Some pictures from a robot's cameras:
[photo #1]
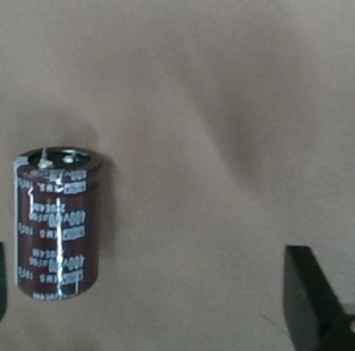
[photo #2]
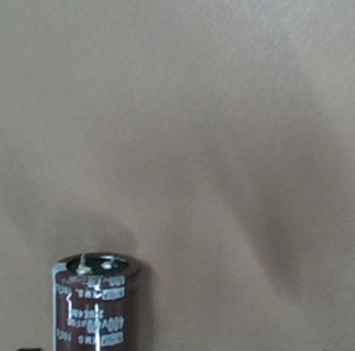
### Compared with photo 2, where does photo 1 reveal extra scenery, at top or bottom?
bottom

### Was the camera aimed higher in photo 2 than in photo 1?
yes

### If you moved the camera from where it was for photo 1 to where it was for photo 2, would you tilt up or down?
up

